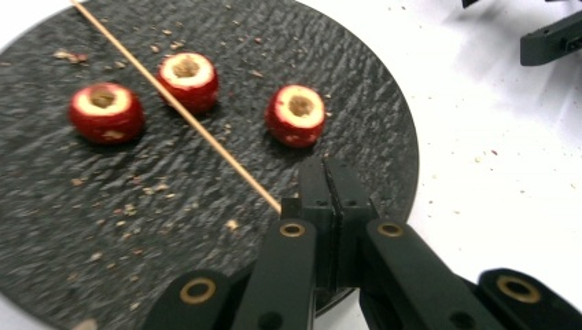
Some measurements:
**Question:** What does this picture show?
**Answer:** A black gripper reaches over a dark round plate holding a thin wooden stick and three small red pieces with pale, hollowed tops.

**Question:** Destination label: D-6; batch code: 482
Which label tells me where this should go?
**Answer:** It should go to D-6.

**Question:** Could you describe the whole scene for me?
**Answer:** A dark, round plate sits on a white surface, with three shiny red pieces that have pale, hollowed tops and a thin wooden stick lying across it. Small brown crumbs are scattered over the plate and a few specks lie on the white surface. The black jaws of a gripper reach in from the bottom, and another dark object shows at the top right.

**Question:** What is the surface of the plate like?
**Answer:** It is rough and rippled, a bit like slate.

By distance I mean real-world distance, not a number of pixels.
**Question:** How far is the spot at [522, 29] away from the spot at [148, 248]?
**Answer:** 13.9 in.

